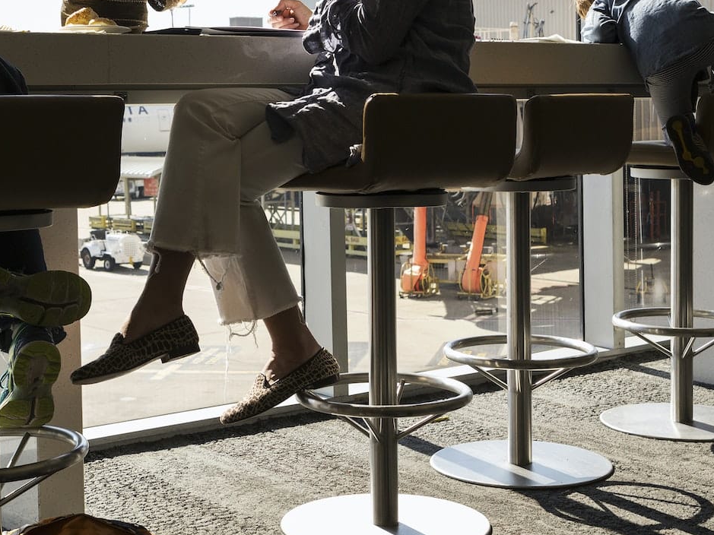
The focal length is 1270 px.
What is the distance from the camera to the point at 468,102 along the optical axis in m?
2.37

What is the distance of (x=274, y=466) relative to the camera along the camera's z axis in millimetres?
3212

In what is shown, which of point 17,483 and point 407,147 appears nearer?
point 407,147

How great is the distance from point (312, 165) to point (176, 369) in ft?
4.92

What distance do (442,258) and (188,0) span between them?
1.65 m

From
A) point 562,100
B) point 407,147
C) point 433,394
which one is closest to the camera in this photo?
point 407,147

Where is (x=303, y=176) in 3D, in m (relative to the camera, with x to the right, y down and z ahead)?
(-0.10, -0.17, 2.43)

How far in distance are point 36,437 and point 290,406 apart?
5.11 feet

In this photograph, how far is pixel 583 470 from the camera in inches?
123

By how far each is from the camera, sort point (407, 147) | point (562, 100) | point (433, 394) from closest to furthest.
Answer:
1. point (407, 147)
2. point (562, 100)
3. point (433, 394)

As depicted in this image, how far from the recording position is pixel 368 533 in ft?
8.60

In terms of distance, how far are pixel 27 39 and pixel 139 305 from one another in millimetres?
540

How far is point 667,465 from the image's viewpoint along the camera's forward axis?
3.25 metres

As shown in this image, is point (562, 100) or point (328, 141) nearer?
point (328, 141)

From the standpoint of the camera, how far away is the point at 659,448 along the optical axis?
341cm

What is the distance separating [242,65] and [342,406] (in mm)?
704

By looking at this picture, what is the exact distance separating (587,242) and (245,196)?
2.48m

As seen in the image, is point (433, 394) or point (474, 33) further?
point (433, 394)

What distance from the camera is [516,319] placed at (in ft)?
10.1

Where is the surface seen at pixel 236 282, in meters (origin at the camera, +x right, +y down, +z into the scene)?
(-0.24, 0.03, 2.50)

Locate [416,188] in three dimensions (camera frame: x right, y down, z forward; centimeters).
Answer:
(11, -15, 239)

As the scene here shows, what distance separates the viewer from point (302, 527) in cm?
267

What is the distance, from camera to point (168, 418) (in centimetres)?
360
